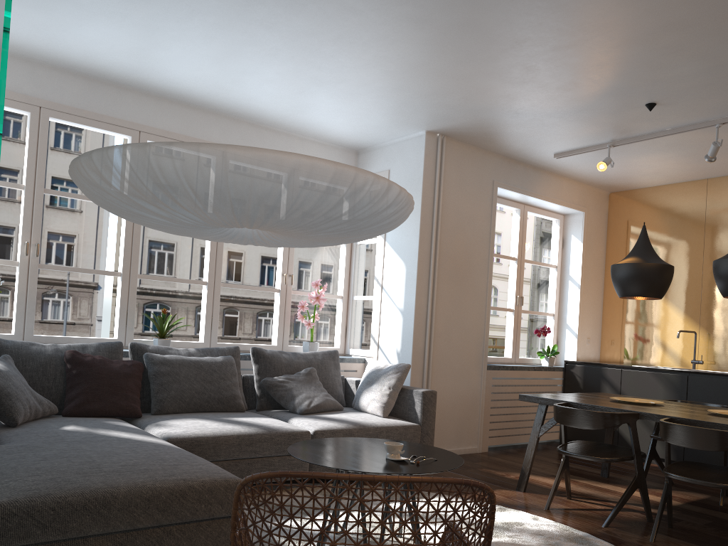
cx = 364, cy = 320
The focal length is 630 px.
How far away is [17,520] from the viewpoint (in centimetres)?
211

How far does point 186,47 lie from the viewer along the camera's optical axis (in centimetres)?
400

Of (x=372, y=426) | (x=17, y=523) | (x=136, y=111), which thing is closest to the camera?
(x=17, y=523)

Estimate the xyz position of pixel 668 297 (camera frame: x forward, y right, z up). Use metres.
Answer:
(6.48, 3.14, 0.23)

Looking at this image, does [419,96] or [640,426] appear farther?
[640,426]

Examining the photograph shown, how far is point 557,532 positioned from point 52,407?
296 centimetres

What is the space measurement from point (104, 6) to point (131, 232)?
1.68 meters

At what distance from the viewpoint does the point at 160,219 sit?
8.40ft

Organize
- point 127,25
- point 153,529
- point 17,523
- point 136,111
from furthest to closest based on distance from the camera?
point 136,111 → point 127,25 → point 153,529 → point 17,523

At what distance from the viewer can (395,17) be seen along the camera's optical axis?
345cm

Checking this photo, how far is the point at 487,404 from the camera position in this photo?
5891mm

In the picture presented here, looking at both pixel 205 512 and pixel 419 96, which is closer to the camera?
pixel 205 512

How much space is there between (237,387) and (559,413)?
7.14 ft

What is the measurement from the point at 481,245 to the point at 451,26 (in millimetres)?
2544

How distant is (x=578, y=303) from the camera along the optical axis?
6771 millimetres

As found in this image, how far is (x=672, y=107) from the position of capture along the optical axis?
449cm

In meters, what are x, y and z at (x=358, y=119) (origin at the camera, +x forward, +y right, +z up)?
(5.15, -0.04, 1.65)

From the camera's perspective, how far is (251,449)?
374 cm

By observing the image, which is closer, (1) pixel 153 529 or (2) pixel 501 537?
(1) pixel 153 529

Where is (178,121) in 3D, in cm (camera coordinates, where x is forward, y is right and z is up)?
(499, -147, 158)

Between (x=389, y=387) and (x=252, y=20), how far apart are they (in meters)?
2.62

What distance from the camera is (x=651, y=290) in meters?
4.27

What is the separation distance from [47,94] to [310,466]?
316 cm
